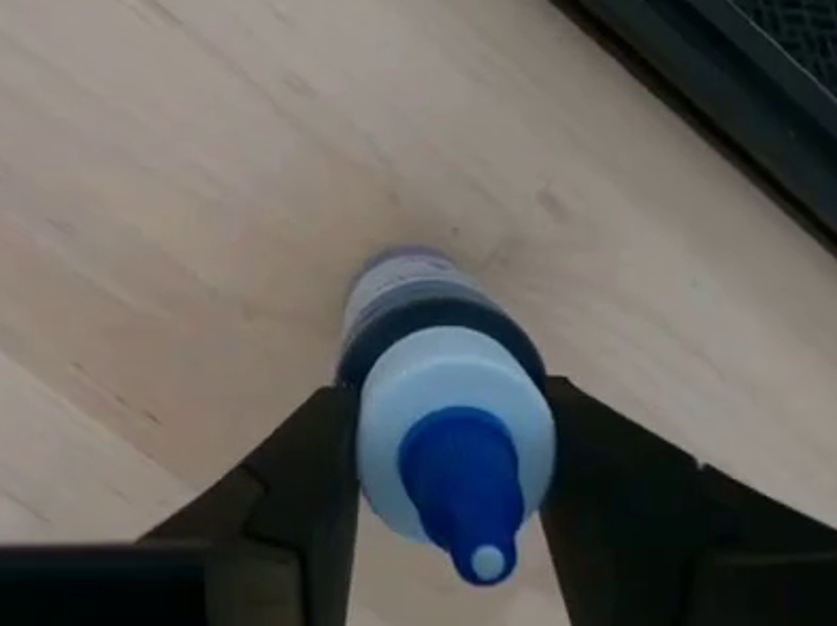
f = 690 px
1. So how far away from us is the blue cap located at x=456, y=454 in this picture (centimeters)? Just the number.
8.6
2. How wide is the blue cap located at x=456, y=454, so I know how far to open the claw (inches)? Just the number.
0.5
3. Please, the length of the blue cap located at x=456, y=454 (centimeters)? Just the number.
2.2
